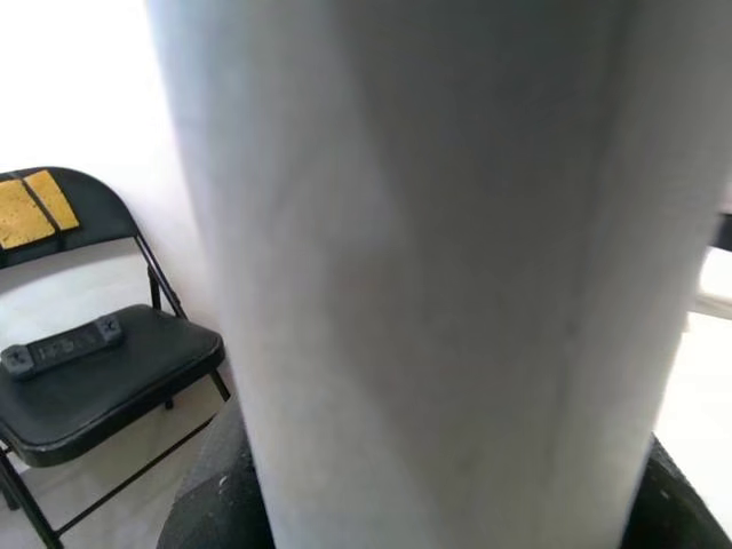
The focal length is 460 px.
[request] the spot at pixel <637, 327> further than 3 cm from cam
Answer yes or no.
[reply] Yes.
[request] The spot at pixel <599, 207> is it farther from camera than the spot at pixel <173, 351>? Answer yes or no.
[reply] No.
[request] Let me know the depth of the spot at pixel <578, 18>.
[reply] Approximately 4.2 cm.
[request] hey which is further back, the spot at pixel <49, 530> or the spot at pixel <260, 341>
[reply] The more distant is the spot at pixel <49, 530>.
